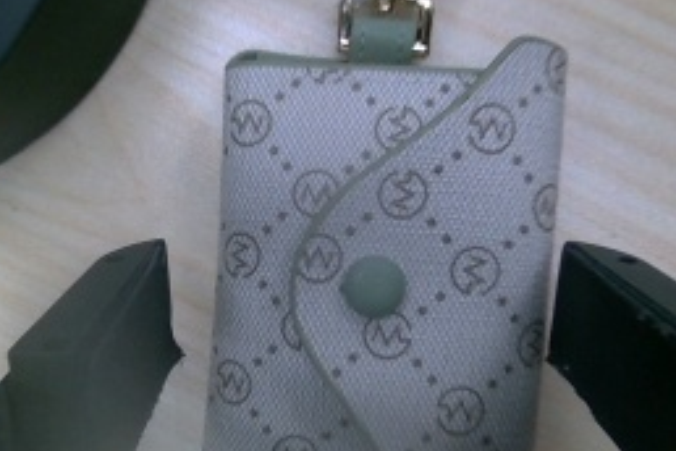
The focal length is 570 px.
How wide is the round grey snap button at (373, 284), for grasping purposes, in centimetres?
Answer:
1.1 cm
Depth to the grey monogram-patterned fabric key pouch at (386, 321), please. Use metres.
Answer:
0.097 m
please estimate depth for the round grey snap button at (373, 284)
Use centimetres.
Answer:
9.5 cm
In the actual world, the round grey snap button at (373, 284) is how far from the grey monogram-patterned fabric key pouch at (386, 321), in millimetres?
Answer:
7 mm
